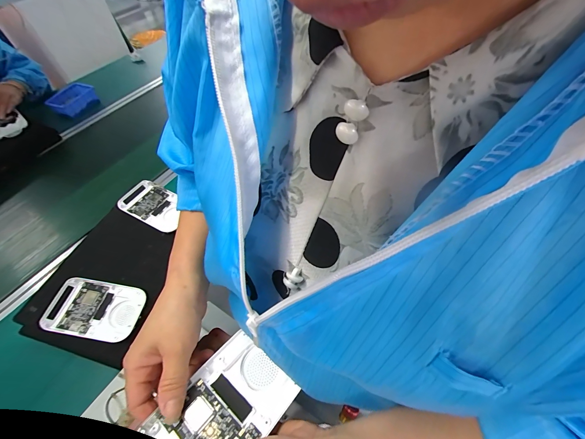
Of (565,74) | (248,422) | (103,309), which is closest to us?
(565,74)

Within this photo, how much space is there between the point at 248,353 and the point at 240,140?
0.27 metres

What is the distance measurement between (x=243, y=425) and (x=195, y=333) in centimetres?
10.3

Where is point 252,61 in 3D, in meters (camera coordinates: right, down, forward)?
(-0.021, -0.085, 0.142)

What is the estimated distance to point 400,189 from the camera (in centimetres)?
13.3

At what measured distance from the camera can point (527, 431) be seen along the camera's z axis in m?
0.19

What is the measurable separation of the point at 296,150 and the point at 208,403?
0.28 m

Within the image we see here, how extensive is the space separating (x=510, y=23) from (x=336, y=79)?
0.07 meters

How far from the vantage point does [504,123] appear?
9.7cm

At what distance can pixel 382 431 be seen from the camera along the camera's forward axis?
0.23m

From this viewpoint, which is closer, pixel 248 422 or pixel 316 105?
pixel 316 105

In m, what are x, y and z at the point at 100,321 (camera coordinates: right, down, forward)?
(-0.388, 0.206, 0.536)

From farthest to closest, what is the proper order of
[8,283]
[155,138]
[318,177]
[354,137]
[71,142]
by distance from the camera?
[71,142] → [155,138] → [8,283] → [318,177] → [354,137]

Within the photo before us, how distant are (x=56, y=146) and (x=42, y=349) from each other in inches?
41.41

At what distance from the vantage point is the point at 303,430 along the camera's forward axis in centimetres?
25.1

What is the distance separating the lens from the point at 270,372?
31.0 cm

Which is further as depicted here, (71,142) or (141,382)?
(71,142)

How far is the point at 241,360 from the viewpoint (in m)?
0.32

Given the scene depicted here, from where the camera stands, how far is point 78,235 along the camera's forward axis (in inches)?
36.29

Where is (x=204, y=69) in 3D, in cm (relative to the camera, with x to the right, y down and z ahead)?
(-6.2, -10.6, 18.9)

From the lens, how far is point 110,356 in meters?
0.52

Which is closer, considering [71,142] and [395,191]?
[395,191]

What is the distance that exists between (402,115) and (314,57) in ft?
0.18
